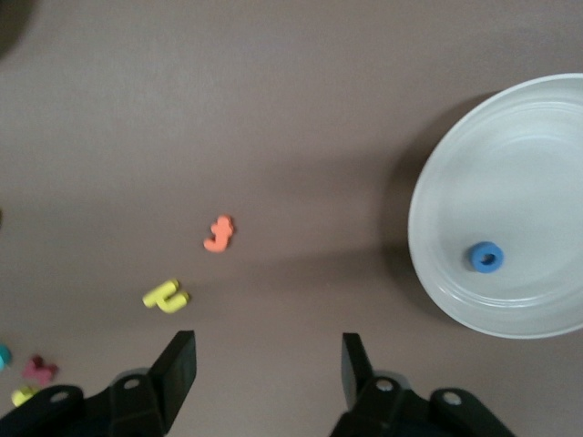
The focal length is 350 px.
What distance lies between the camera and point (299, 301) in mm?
306

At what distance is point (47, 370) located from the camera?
32.7 cm

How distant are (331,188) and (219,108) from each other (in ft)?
0.342

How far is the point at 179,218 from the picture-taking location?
288 millimetres

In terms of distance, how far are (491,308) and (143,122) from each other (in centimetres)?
31.5

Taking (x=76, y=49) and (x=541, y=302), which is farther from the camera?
(x=541, y=302)

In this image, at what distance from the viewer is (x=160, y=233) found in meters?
0.292

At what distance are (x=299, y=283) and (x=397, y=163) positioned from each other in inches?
5.00

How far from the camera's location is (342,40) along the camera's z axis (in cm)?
24.9

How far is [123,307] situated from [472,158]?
1.032ft

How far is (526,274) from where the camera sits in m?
0.288

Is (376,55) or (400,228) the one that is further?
(400,228)

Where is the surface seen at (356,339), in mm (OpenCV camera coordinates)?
(26, 49, 145)

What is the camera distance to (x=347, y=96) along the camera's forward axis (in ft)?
0.848

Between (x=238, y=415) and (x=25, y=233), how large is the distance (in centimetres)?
25.4

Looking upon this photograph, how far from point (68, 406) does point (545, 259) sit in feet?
1.073

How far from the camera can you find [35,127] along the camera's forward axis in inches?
10.69

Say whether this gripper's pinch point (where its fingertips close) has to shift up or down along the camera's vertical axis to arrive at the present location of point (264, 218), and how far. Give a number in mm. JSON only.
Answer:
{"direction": "up", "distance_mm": 61}

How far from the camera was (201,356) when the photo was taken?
0.324 meters

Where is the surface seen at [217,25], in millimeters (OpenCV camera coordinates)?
(-54, -139, 249)

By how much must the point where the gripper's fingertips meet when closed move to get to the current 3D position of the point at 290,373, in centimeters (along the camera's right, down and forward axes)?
(0.7, 8.3, 16.2)

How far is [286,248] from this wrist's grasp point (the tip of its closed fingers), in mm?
134

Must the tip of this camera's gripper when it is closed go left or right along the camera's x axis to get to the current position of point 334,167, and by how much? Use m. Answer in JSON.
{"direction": "right", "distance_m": 0.042}

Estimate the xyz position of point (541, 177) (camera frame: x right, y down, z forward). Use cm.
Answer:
(18.9, -3.2, 26.6)

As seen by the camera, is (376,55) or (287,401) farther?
(287,401)

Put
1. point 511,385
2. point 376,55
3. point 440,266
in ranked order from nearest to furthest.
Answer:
point 376,55, point 440,266, point 511,385

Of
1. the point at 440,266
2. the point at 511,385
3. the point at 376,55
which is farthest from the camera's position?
the point at 511,385
